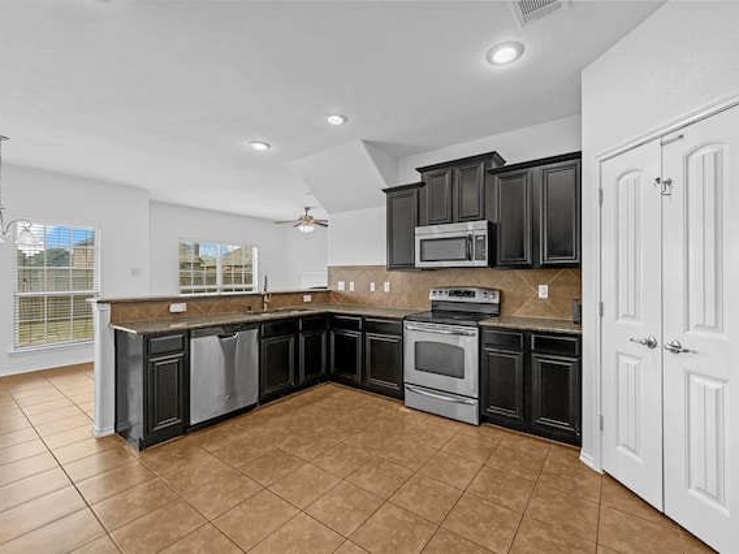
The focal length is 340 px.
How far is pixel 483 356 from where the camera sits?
2993mm

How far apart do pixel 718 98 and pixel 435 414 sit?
3.01m

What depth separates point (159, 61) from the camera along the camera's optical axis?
2400 millimetres

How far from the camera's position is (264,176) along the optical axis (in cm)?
528

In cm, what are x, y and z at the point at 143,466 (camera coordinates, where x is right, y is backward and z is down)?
(-163, -252, 137)

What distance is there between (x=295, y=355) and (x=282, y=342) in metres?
0.25

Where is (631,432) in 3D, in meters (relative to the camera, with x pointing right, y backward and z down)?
(1.65, -2.02, 0.98)

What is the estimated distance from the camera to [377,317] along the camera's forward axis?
379 cm

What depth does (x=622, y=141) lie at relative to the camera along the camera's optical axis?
2064mm

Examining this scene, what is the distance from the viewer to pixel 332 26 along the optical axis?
79.5 inches

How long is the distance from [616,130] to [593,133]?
19 cm

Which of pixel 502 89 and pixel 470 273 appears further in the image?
pixel 470 273

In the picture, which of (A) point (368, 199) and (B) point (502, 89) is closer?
(B) point (502, 89)

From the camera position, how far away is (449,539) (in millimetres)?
1712

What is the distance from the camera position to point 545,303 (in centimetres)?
321

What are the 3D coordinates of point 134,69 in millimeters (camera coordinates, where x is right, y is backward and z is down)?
(-1673, -2497, -1487)

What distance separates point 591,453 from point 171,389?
3314 millimetres

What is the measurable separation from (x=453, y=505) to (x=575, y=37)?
298 centimetres

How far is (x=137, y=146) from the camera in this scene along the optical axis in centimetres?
405

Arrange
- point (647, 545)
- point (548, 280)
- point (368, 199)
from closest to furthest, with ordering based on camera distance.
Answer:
point (647, 545) < point (548, 280) < point (368, 199)

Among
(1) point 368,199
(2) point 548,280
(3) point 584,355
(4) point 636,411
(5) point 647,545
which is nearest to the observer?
(5) point 647,545

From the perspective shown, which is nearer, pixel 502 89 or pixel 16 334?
pixel 502 89

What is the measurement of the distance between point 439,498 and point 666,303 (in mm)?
1748
